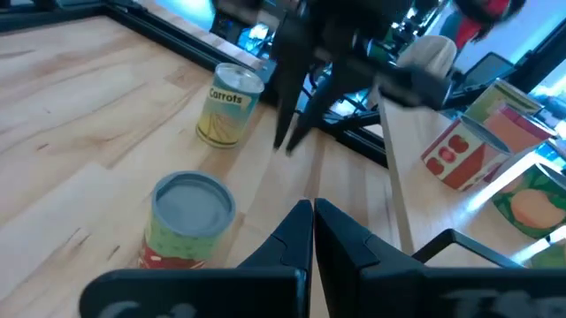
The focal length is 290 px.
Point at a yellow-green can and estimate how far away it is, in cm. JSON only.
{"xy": [236, 88], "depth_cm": 35.7}
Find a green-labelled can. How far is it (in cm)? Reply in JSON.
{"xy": [501, 93], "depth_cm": 37.3}
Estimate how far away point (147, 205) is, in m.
0.29
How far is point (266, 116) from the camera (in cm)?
53.4
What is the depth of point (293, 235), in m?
0.07
